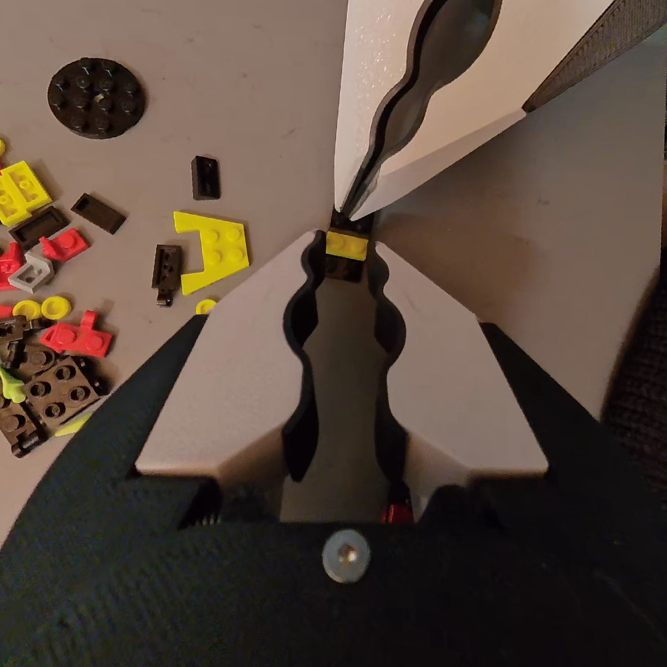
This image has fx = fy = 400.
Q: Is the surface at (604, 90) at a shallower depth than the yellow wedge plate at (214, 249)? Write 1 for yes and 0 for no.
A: 0
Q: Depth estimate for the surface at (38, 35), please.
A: 5.7 in
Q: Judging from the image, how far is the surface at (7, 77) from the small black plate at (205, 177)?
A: 3.2 in
